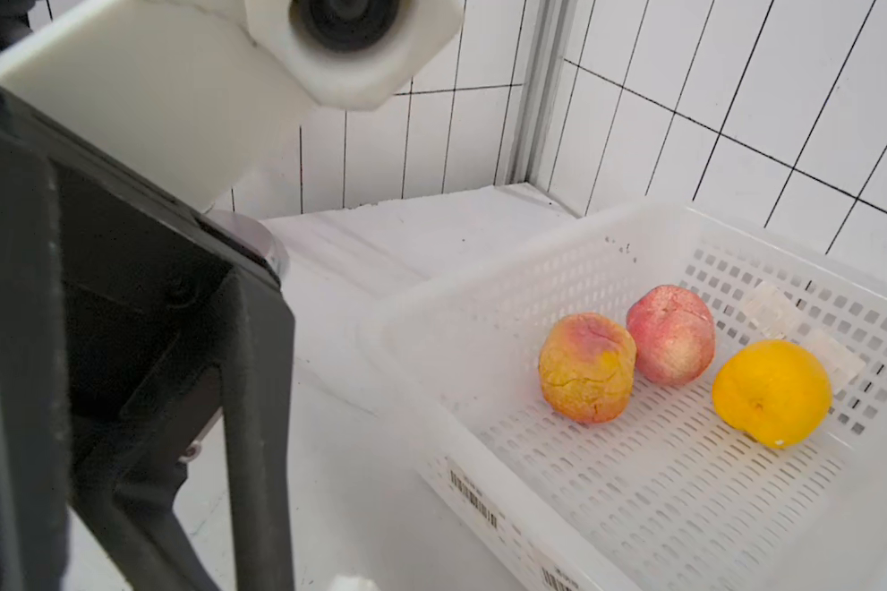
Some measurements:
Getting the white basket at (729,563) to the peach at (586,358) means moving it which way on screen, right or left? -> left
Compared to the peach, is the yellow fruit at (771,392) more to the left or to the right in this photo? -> right
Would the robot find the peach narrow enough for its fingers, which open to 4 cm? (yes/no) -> no
